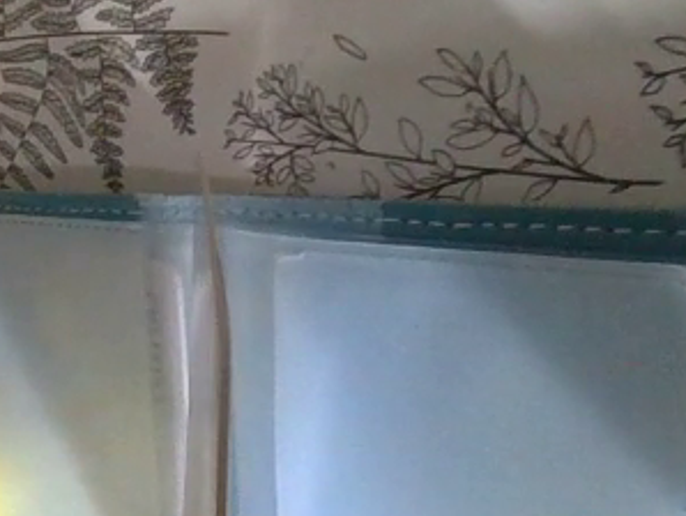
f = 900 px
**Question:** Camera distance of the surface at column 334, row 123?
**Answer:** 123 mm

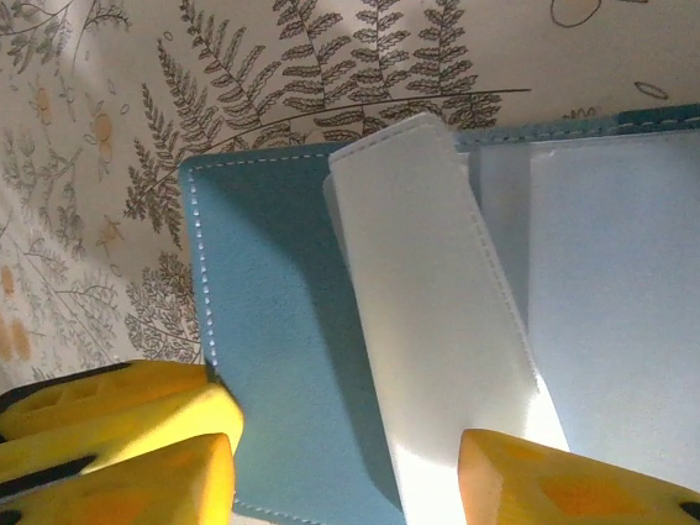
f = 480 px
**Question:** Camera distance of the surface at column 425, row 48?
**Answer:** 109 mm

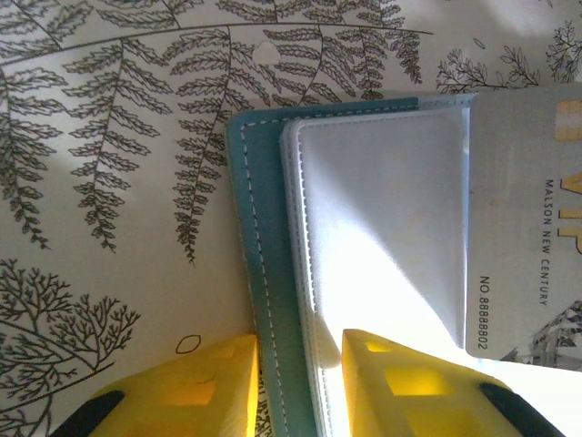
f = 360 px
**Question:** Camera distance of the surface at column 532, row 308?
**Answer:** 106 mm

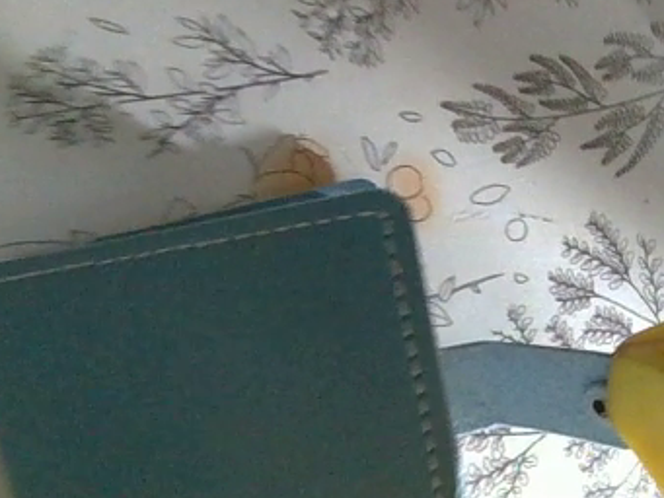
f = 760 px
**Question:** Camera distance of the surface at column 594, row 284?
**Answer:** 190 mm

